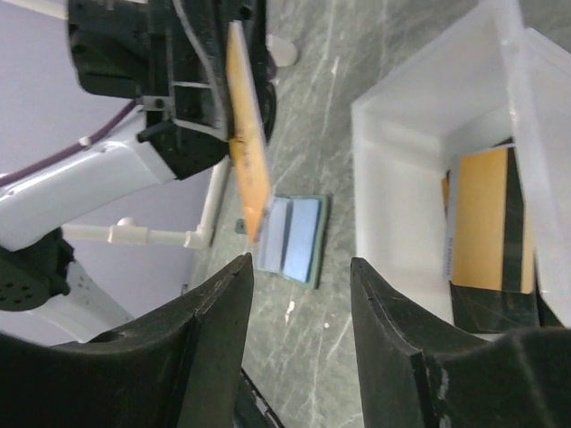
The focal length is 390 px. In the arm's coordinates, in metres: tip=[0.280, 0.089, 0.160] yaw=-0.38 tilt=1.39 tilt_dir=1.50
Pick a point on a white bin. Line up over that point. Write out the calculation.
White bin: at (492, 85)
Where the gripper would land: (517, 292)
Gap right in the picture ≈ 0.018 m (measured in the arm's xy plane; from this camera angle, the point appears left of the landing spot)
Gap up in the picture ≈ 0.119 m
Picture right, in the arm's axes = (cos(yaw), sin(yaw)) = (cos(-0.38), sin(-0.38)) = (0.929, -0.371)
Picture up, in the arm's axes = (-sin(yaw), cos(yaw)) = (0.371, 0.929)
Move = gap right × picture right + gap up × picture up = 0.018 × (0.929, -0.371) + 0.119 × (0.371, 0.929) = (0.061, 0.104) m
Goal = tip + move = (0.280, 0.089) + (0.061, 0.104) = (0.341, 0.193) m
Distance to move = √(0.061² + 0.104²) = 0.121 m
Lined up already (within 0.02 m)? 0.121 ≥ 0.02, so no
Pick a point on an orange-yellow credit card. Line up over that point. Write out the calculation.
Orange-yellow credit card: at (248, 140)
Where the gripper would land: (517, 292)
Gap right in the picture ≈ -0.016 m
Gap up in the picture ≈ 0.056 m
Picture right, in the arm's axes = (cos(yaw), sin(yaw)) = (cos(-0.38), sin(-0.38)) = (0.929, -0.371)
Picture up, in the arm's axes = (-sin(yaw), cos(yaw)) = (0.371, 0.929)
Move = gap right × picture right + gap up × picture up = -0.016 × (0.929, -0.371) + 0.056 × (0.371, 0.929) = (0.006, 0.058) m
Goal = tip + move = (0.280, 0.089) + (0.006, 0.058) = (0.286, 0.147) m
Distance to move = √(0.006² + 0.058²) = 0.058 m
Lined up already (within 0.02 m)? 0.058 ≥ 0.02, so no
